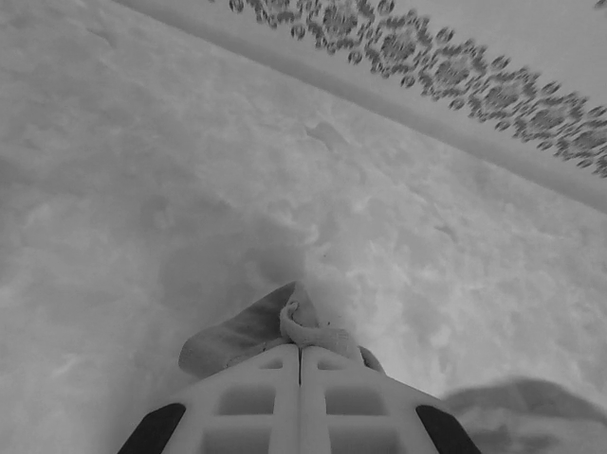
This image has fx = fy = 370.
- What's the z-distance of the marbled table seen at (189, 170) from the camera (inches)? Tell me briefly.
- 12.0 inches.
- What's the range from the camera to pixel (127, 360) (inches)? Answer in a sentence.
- I'd say 9.5 inches.
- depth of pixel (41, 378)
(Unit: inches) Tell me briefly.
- About 8.8 inches.
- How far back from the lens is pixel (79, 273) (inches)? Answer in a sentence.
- The camera is 9.9 inches from pixel (79, 273).
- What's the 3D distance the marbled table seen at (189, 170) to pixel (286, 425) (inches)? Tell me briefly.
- Estimated: 10.7 inches.
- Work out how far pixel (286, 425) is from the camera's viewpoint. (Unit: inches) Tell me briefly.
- About 2.3 inches.
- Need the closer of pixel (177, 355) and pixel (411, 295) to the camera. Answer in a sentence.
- That would be pixel (177, 355).
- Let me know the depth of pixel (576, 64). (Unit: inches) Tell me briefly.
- Roughly 12.8 inches.
